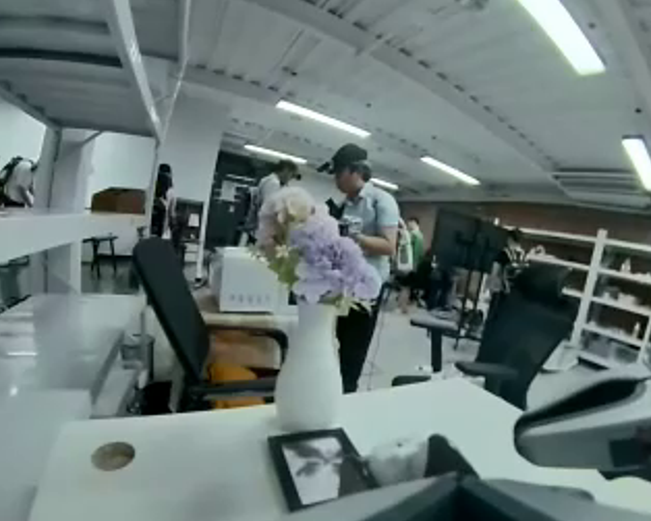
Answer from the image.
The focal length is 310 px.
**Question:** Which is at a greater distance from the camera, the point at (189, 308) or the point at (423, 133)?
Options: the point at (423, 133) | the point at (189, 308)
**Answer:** the point at (423, 133)

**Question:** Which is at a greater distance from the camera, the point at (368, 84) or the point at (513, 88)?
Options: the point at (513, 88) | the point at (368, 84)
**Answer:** the point at (368, 84)

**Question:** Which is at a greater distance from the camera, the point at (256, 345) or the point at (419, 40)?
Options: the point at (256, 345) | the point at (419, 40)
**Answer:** the point at (419, 40)

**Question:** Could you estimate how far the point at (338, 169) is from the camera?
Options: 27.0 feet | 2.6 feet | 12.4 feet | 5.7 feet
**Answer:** 5.7 feet

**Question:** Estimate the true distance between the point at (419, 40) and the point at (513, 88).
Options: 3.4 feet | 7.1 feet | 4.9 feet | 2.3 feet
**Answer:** 3.4 feet

